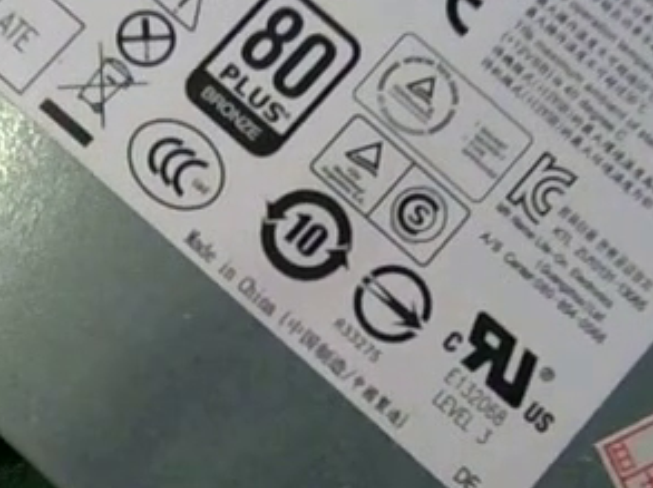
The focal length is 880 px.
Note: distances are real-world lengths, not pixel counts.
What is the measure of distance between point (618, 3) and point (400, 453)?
0.040m

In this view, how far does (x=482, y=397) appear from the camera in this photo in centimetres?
6.8

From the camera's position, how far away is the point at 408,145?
0.232ft

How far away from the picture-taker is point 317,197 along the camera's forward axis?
0.069 metres

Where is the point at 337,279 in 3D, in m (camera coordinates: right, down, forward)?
(0.001, 0.003, 0.068)

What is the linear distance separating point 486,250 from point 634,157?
1.4 cm

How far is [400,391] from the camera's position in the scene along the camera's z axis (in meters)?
0.067

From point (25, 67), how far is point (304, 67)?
2.1 centimetres

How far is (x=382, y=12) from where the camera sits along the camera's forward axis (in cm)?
7.3

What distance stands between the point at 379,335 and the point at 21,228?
2.8 centimetres

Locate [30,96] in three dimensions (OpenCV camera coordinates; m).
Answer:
(-0.023, -0.011, 0.067)

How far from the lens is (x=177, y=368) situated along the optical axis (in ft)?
0.211

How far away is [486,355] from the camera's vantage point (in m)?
0.068

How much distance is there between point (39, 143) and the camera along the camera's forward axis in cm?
6.6

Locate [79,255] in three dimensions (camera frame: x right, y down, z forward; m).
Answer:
(-0.018, 0.001, 0.065)

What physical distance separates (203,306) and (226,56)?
0.019 meters

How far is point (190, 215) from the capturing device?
0.067m

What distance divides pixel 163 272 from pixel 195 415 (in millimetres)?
11
